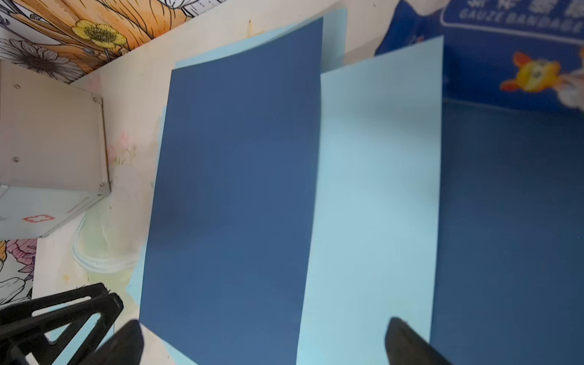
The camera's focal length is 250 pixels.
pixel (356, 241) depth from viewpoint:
0.19 meters
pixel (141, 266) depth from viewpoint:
0.30 meters
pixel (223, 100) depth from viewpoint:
0.26 meters
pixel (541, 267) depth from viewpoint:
0.15 meters
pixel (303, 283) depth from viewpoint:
0.21 meters
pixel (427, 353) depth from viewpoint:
0.08 meters
